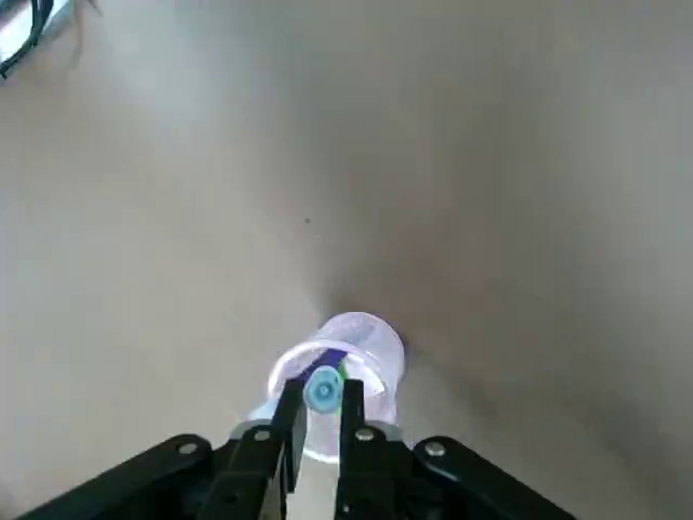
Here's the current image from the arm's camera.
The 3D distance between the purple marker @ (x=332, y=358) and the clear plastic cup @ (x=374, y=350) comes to 7.4 cm.
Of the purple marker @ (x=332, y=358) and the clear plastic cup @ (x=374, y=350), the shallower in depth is the purple marker.
